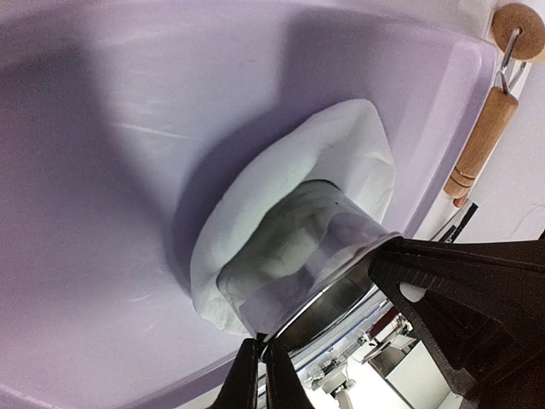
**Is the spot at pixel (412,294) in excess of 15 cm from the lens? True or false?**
False

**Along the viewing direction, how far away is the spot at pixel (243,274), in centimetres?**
9.3 cm

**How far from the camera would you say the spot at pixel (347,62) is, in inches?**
3.1 in

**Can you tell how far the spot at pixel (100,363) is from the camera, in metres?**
0.098 m

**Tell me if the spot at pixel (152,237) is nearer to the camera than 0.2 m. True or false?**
True

